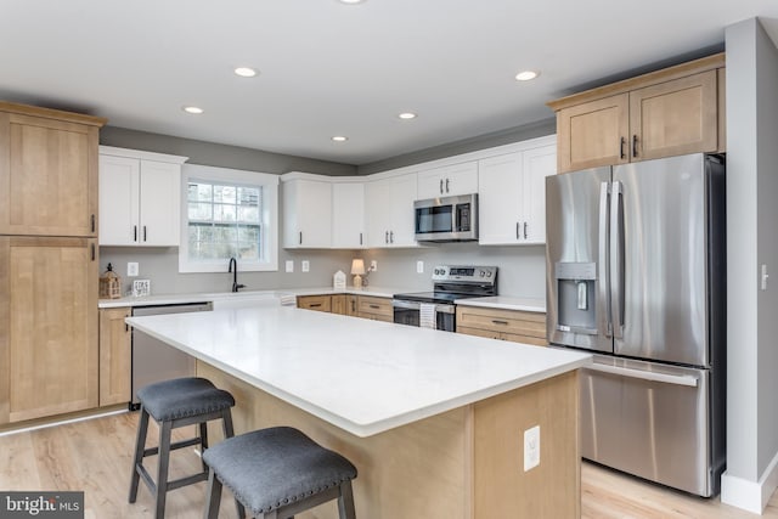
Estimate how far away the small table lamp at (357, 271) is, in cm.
559.8
